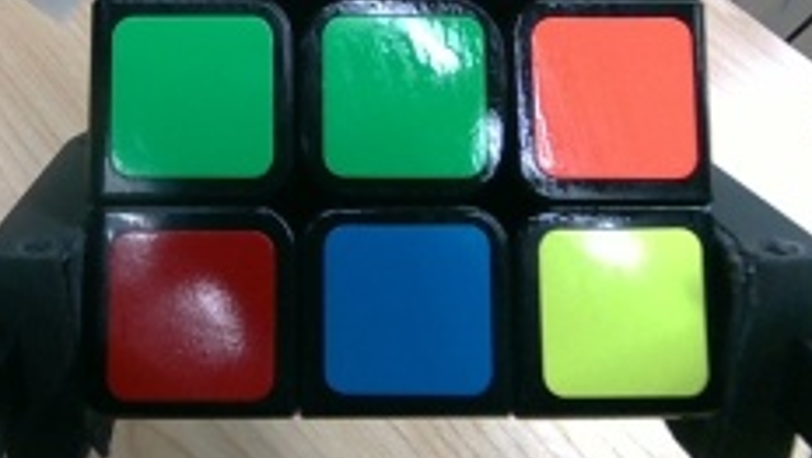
### How far off is the cube from whoever took this picture? Answer in a sentence.
The cube has a depth from the camera of 7.4 cm.

### Before I do anything, I need to know how wide the cube is. Answer in a sentence.
The breadth of the cube is about 1.6 cm.

